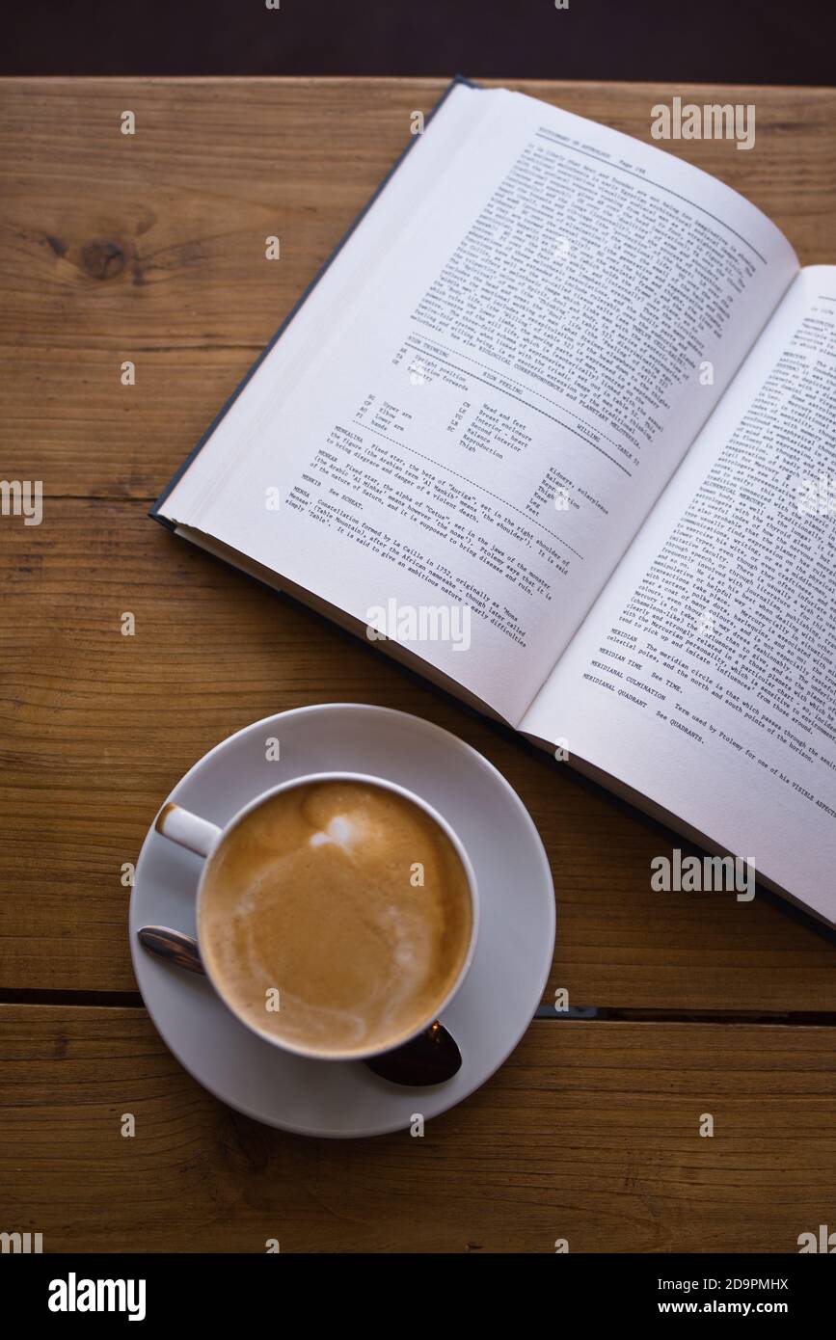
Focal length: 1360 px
Operator: Would a ruler show the white ceramic cup at (216, 839) as wider than 200mm? Reply YES or NO.
Robot: NO
Operator: Estimate the distance between the camera and the book page at (489, 387).
Robot: 523mm
Operator: How wide must the gripper open to fit around the coffee cup at (333, 911)?
Robot: 97mm
Operator: How wide does the metal spoon measure?
Robot: 30mm
